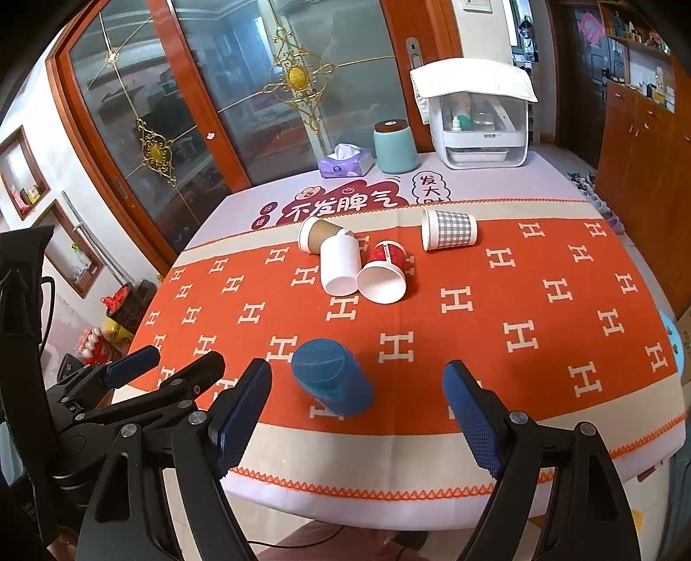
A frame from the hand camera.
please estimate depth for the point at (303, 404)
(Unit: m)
0.332 meters
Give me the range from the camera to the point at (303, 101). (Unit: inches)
25.8 inches
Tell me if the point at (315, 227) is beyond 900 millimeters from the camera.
no
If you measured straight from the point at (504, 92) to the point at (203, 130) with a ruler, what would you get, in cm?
93.9 centimeters
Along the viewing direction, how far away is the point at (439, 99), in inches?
18.7 inches
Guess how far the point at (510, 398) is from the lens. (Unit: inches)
10.5 inches
